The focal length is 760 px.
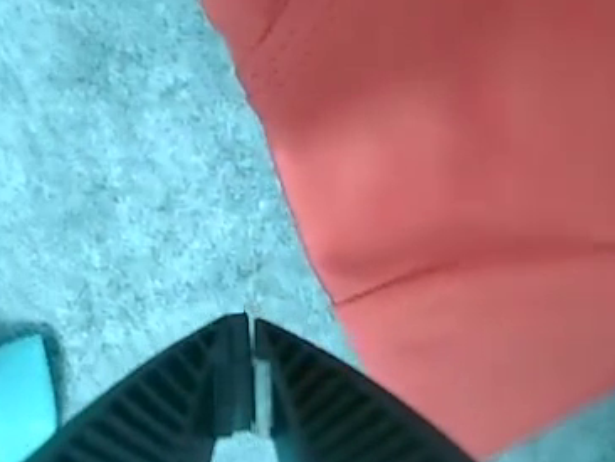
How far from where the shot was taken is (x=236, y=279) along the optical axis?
0.196m

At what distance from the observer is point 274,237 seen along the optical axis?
0.192 meters

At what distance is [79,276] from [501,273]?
0.108m

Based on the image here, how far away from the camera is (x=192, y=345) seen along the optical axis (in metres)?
0.121

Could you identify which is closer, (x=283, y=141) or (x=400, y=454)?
(x=400, y=454)

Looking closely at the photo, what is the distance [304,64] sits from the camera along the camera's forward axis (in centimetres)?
17.0

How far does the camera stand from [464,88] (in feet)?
0.576

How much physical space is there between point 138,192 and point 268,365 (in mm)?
80

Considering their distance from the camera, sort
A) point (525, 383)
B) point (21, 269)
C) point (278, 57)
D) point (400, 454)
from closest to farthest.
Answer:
1. point (400, 454)
2. point (278, 57)
3. point (21, 269)
4. point (525, 383)

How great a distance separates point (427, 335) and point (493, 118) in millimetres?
62

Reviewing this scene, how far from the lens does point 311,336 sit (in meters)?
0.205

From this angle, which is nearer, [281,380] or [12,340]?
[281,380]

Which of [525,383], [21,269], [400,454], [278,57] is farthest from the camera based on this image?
[525,383]

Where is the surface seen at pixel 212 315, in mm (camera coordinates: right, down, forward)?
(-25, 22, 200)

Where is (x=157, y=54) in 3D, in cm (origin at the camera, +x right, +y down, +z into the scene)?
(-3.4, -4.0, 16.9)

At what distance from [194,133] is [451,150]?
6.2 centimetres

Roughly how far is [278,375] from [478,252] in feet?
0.309

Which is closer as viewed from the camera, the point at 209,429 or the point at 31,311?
the point at 209,429

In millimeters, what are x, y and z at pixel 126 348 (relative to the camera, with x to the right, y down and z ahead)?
(-48, 32, 204)

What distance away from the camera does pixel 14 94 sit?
6.72 inches

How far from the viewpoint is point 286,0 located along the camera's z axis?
0.165 m

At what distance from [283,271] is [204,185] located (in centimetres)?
3.1

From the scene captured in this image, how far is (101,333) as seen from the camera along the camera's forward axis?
201mm
